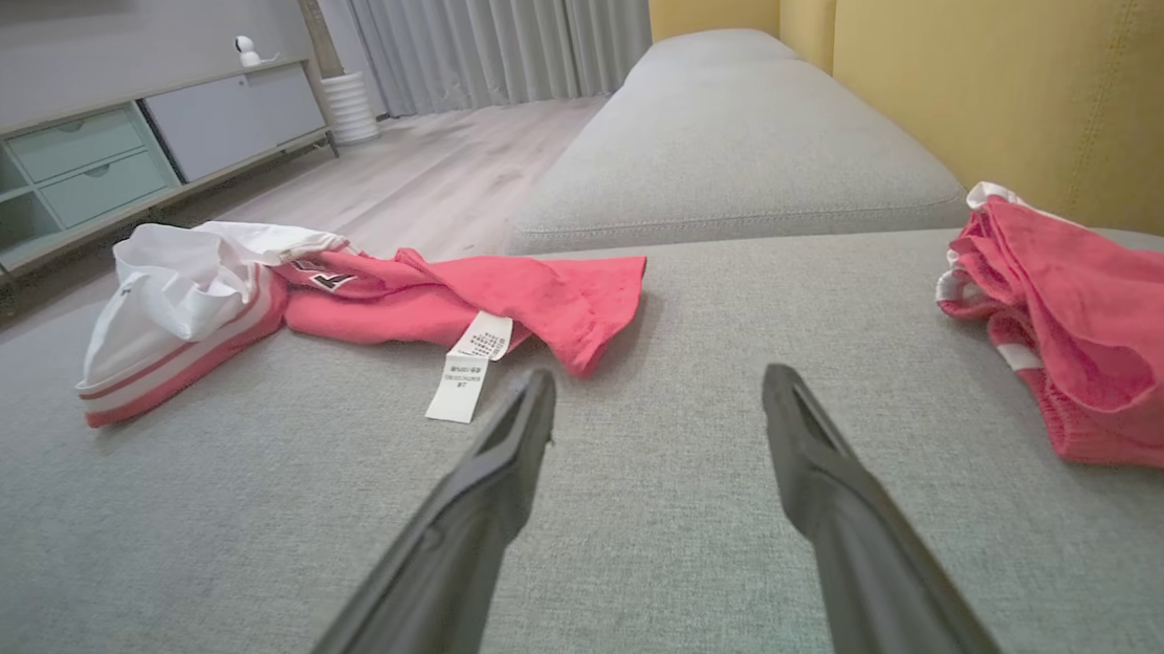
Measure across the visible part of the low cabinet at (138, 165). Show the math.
Actual span ≈ 35.6 cm
Edge pixels: (111, 103), (156, 205)
Span in pixels = √((156 - 111)² + (205 - 103)²) = 111 px
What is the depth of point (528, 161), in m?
2.194
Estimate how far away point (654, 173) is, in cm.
62.8
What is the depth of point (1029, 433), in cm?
20.9
